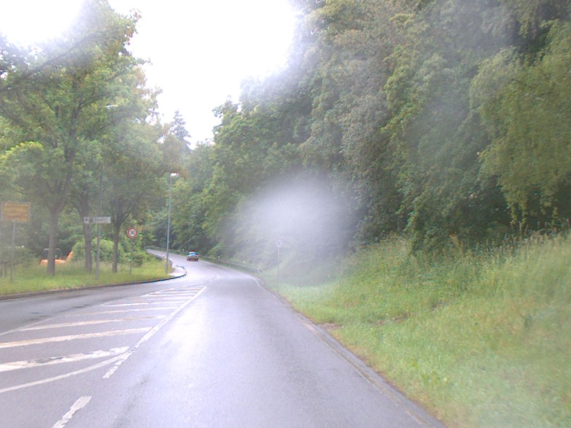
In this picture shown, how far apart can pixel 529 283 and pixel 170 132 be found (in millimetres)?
47956

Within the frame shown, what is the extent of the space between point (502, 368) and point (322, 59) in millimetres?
35515

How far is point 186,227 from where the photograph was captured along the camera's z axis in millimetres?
58319

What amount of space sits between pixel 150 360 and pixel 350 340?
15.6 feet

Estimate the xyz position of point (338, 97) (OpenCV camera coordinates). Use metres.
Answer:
(2.46, -5.22, 44.75)

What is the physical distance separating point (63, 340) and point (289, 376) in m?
5.29

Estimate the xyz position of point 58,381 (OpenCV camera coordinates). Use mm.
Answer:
(-2579, 1818, 10608)

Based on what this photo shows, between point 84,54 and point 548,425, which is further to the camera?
point 84,54

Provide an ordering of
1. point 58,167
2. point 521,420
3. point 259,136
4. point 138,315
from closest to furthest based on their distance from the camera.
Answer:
point 521,420, point 138,315, point 58,167, point 259,136

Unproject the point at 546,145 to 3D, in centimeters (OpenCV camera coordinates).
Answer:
(539, -136, 2001)

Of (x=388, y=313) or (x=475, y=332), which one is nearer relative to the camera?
(x=475, y=332)

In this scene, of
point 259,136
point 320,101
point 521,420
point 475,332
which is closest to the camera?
point 521,420

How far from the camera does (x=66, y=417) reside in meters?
8.33

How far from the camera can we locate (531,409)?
9443 millimetres

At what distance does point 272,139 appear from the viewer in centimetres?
5566

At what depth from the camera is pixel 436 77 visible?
83.9 ft

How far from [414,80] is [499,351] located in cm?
1577

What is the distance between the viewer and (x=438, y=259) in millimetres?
28209

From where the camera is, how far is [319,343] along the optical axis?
16.3 metres

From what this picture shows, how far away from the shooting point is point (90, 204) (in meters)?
55.6

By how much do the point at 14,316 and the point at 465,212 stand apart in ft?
40.2

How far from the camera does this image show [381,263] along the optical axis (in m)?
35.8

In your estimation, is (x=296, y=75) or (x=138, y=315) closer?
(x=138, y=315)
